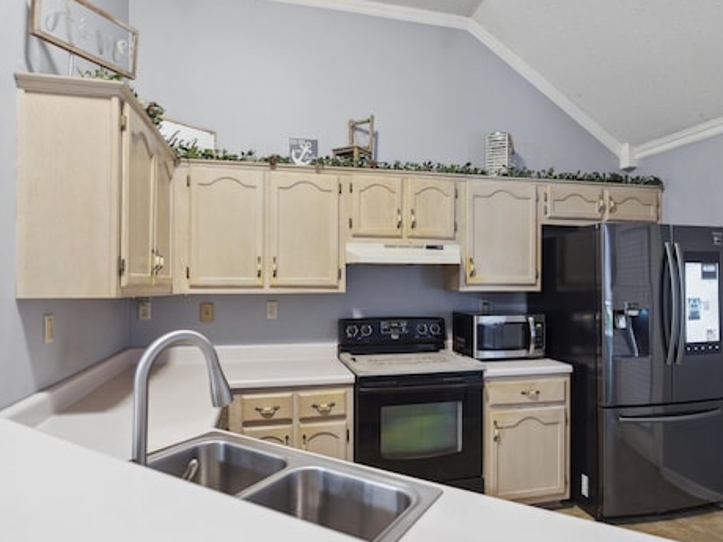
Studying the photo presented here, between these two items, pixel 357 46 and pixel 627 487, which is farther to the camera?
pixel 357 46

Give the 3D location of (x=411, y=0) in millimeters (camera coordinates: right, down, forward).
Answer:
(349, -1868, 3086)

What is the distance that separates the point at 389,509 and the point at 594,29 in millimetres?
2971

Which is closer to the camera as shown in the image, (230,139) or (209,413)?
(209,413)

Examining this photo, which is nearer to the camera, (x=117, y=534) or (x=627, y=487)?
(x=117, y=534)

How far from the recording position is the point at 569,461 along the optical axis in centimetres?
268

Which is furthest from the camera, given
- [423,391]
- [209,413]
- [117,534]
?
[423,391]

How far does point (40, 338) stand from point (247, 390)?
3.16 ft

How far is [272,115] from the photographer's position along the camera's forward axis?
3.00 m

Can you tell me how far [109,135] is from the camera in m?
1.47

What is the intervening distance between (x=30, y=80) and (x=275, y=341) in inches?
74.1

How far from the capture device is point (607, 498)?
96.3 inches

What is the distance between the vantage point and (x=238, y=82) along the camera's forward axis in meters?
2.96

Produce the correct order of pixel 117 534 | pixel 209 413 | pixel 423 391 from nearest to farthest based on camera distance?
pixel 117 534, pixel 209 413, pixel 423 391

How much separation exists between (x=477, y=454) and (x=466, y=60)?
2719 millimetres

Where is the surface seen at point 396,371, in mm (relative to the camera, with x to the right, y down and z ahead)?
(200, 559, 2446)

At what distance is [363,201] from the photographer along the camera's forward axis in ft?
8.91

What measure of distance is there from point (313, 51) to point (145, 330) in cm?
214

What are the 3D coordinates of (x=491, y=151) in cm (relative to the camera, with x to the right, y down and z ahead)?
(91, -84, 309)

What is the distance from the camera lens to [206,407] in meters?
1.79

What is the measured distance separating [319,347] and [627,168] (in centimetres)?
276

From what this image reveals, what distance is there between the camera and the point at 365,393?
239cm

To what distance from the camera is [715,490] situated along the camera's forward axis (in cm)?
261
